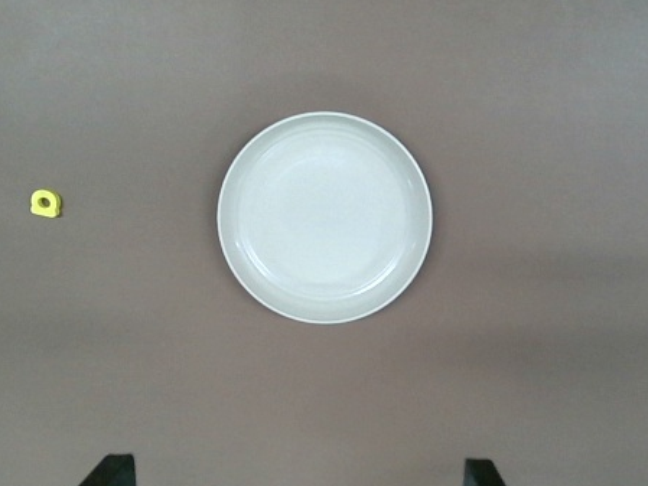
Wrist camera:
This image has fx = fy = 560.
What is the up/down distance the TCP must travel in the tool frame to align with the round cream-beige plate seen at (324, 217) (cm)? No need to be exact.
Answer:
6 up
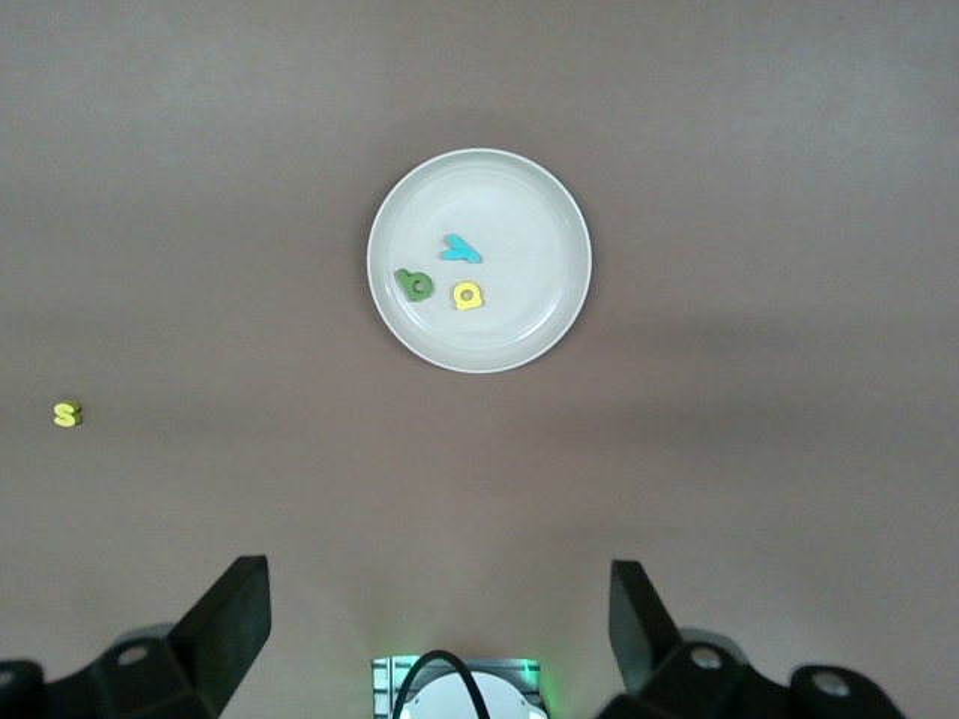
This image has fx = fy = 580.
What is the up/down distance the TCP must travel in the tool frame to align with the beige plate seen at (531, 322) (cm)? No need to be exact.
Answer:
5 up
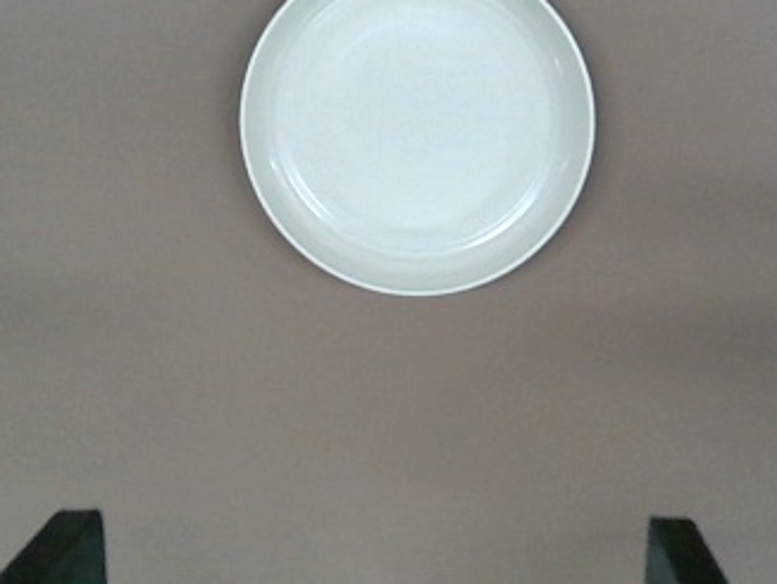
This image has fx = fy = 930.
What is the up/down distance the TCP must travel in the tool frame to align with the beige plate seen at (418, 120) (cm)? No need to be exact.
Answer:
6 up
